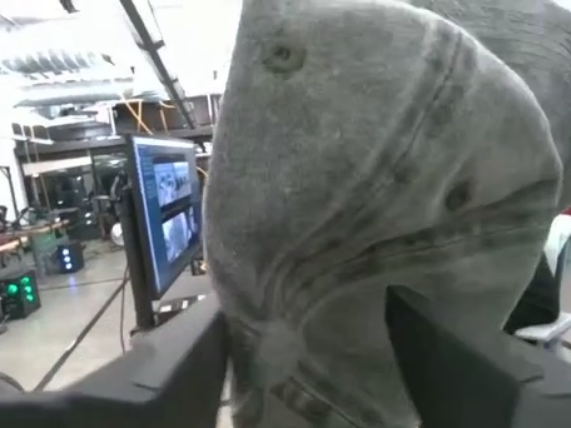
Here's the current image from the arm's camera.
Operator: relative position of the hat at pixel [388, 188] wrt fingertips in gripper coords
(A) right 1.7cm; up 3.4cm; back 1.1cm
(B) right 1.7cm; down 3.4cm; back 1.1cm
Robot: (A)
